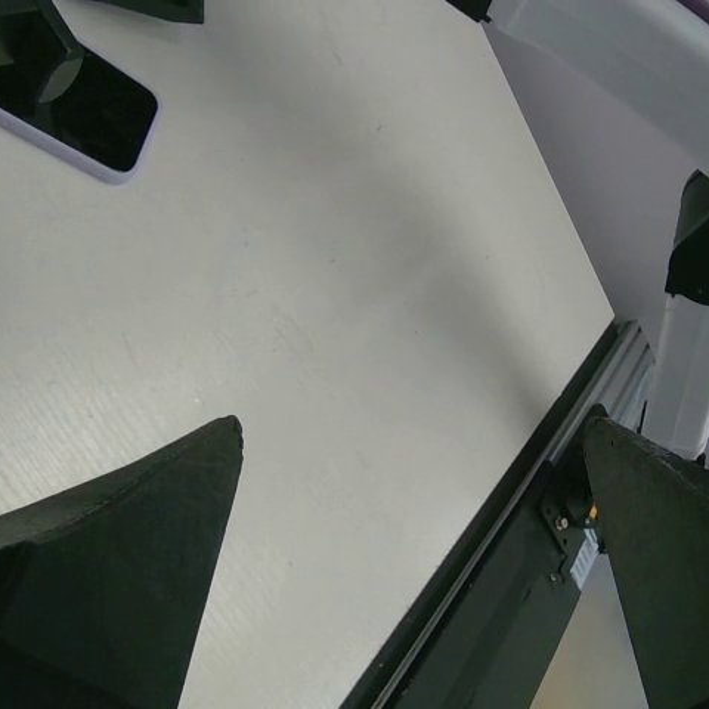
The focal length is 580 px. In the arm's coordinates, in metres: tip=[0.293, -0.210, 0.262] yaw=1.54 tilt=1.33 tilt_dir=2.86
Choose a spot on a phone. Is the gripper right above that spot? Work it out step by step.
Phone: at (98, 126)
Going straight down, the gripper lands at: (90, 500)
Gap right in the image ≈ -0.039 m
Gap up in the image ≈ 0.220 m
Image right, in the arm's axes = (cos(yaw), sin(yaw)) = (cos(1.54), sin(1.54)) = (0.031, 1.000)
Image up, in the arm's axes = (-sin(yaw), cos(yaw)) = (-1.000, 0.031)
Move = gap right × image right + gap up × image up = -0.039 × (0.031, 1.000) + 0.220 × (-1.000, 0.031) = (-0.221, -0.032) m
New position = tip + move = (0.293, -0.210) + (-0.221, -0.032) = (0.072, -0.242) m
Distance to move = √((-0.221)² + (-0.032)²) = 0.223 m
Lined up (within 0.02 m)? 0.223 ≥ 0.02, so no
